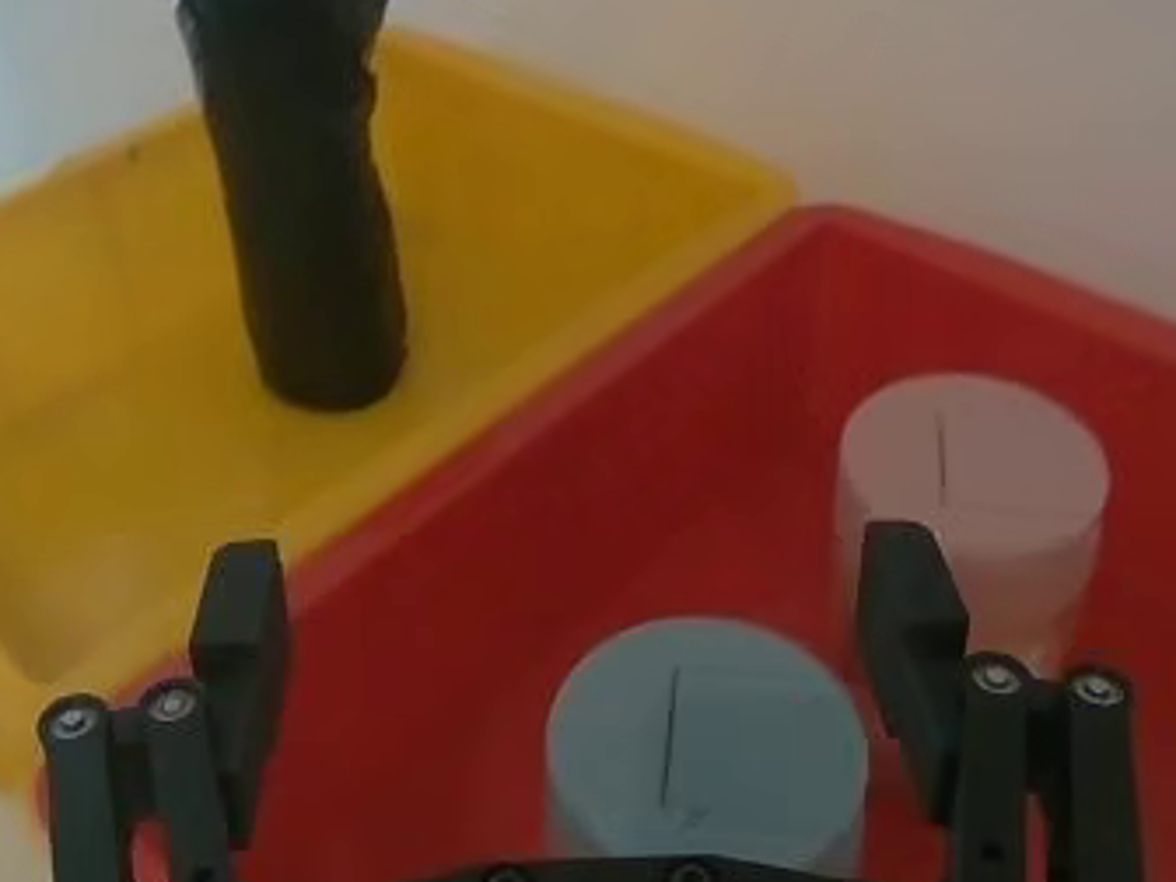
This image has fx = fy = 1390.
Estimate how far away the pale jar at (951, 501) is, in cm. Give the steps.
True size ≈ 4.7 cm
Opposite edges: (840, 472), (1097, 539)
Size in pixels = √((1097 − 840)² + (539 − 472)²) = 266 px
Distance from the camera = focal length × true size / size in pixels = 1390 × 4.7 / 266 = 24.6 cm
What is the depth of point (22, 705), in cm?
24.3
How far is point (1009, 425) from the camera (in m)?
0.269
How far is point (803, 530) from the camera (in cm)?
35.9
